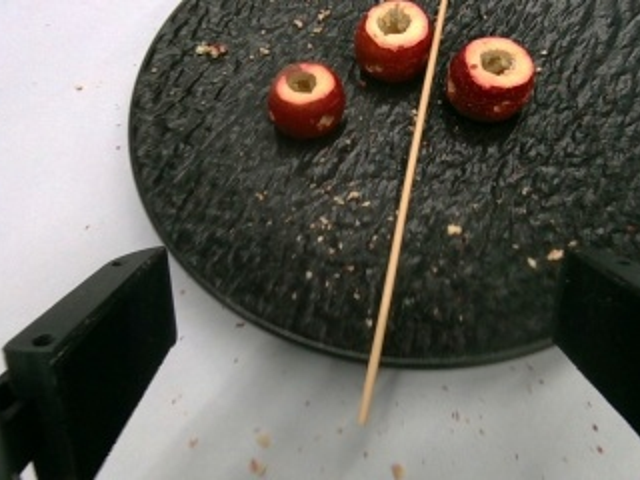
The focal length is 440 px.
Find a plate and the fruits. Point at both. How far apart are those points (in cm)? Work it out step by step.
Plate: pixel (545, 181), depth ≈ 15.7 cm
Fruits: pixel (307, 99), depth ≈ 15.7 cm
Offset in the image plane ≈ 9.1 cm
Depth offset = 15.7 - 15.7 = 0.0 cm
Distance = sqrt(offset in the image plane^2 + depth offset^2) = sqrt(9.1^2 + 0.0^2) = 9.1 cm
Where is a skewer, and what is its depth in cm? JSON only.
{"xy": [401, 211], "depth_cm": 15.3}
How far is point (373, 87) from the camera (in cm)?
18.2
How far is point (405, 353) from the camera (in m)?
0.124
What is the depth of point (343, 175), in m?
0.164
